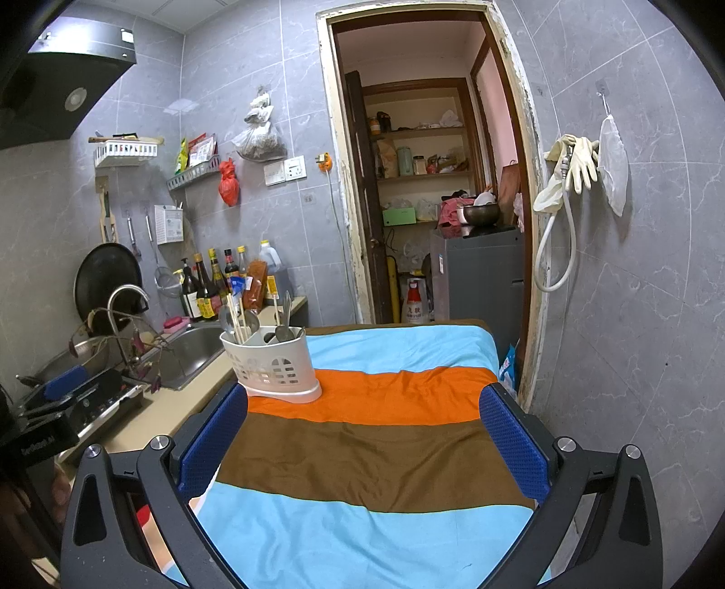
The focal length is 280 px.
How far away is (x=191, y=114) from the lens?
91.1 centimetres

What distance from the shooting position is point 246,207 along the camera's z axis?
40.70 inches

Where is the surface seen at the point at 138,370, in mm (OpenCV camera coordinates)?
(-669, 205, 628)

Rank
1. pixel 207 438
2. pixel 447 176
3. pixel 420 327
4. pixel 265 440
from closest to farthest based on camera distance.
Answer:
pixel 207 438
pixel 265 440
pixel 420 327
pixel 447 176

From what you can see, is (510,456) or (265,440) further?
(265,440)

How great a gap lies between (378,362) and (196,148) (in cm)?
111.5

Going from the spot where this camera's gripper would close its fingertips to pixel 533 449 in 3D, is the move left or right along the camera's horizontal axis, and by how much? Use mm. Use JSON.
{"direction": "right", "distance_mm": 50}

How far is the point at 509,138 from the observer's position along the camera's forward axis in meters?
1.27

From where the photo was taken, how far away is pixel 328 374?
1.832 ft

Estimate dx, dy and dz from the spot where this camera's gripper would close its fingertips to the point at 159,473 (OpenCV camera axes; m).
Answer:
(-0.055, 0.009, -0.080)

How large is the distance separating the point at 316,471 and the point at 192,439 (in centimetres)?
31.6

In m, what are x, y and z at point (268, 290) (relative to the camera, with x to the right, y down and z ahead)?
(-0.351, -0.048, 1.032)

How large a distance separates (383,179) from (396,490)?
2.17m

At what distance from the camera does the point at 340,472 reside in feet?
1.05

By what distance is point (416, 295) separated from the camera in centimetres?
199.7

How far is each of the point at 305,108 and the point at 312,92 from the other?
7.4 centimetres

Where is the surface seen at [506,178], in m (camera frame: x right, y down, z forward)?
(0.873, -0.741, 1.376)

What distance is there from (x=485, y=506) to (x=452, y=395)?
0.23 m

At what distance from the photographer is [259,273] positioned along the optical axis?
0.99m

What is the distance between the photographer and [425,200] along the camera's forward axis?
2.15 metres

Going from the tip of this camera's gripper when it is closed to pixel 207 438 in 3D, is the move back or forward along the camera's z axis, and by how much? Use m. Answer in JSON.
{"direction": "back", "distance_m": 0.056}

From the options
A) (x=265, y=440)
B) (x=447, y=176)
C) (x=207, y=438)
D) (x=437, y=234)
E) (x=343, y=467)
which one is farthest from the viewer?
(x=447, y=176)

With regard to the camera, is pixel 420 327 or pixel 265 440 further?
pixel 420 327

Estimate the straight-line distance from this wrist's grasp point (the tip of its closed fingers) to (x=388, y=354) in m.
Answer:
0.48

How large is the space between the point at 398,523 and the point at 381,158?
7.412ft

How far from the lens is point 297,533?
227 mm

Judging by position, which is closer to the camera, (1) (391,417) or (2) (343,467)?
(2) (343,467)
